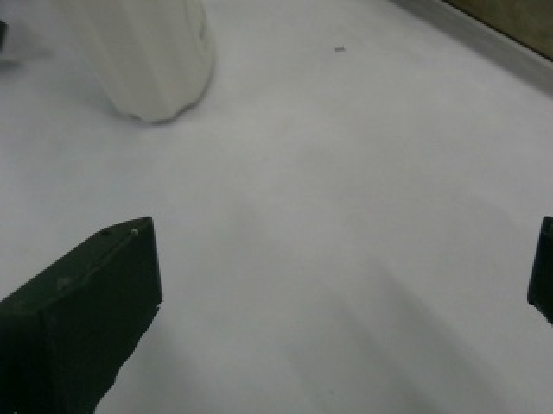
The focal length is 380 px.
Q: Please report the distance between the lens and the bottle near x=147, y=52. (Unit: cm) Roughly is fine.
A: Its depth is about 16cm.
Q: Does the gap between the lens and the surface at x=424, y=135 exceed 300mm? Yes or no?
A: No
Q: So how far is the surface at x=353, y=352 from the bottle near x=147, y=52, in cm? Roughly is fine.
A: About 14cm, straight-line.
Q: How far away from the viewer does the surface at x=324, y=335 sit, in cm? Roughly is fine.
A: It's roughly 13cm from the lens.
